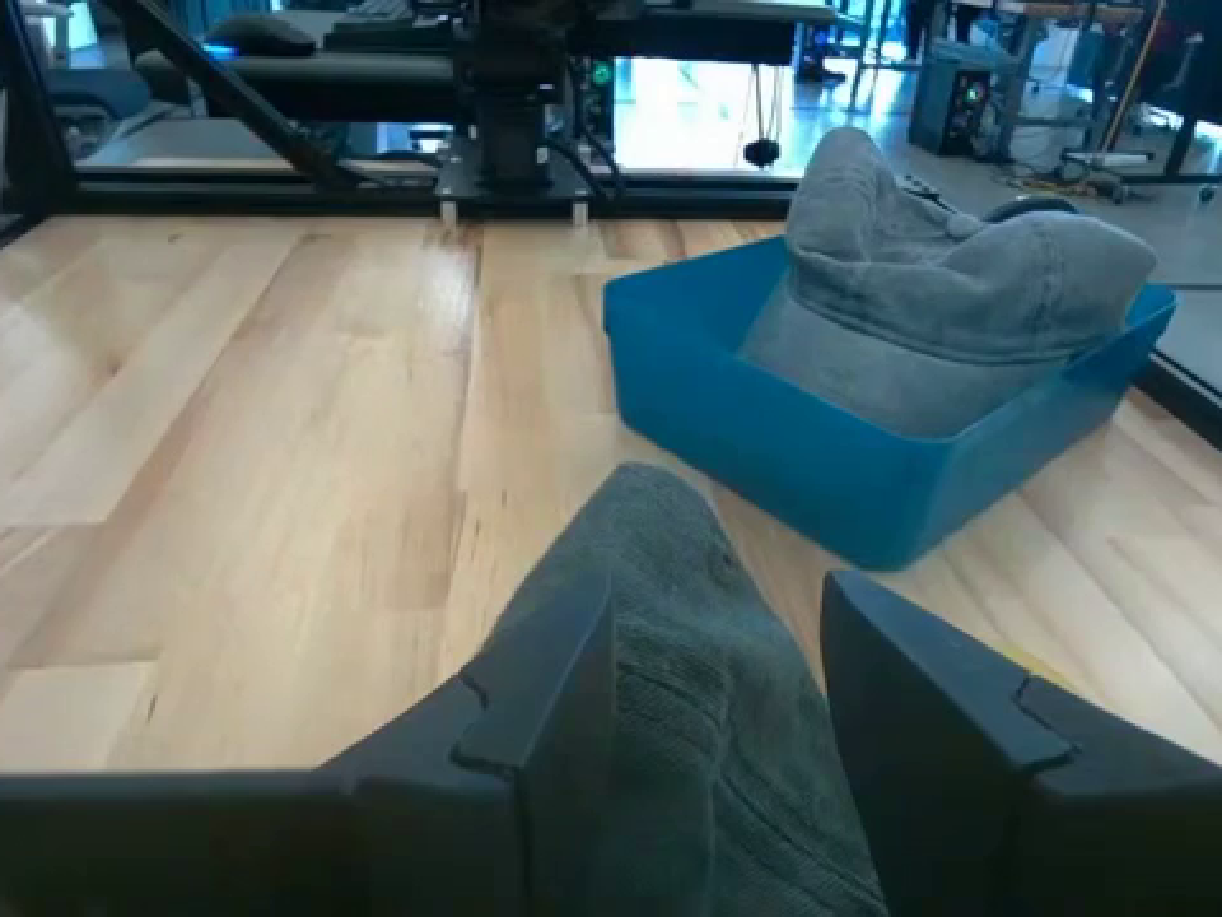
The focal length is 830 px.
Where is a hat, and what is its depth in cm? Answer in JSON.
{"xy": [938, 304], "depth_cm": 36.8}
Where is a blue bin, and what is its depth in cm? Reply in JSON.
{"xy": [874, 487], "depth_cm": 30.7}
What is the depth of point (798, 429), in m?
0.322
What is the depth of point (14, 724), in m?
0.249
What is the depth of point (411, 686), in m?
0.270
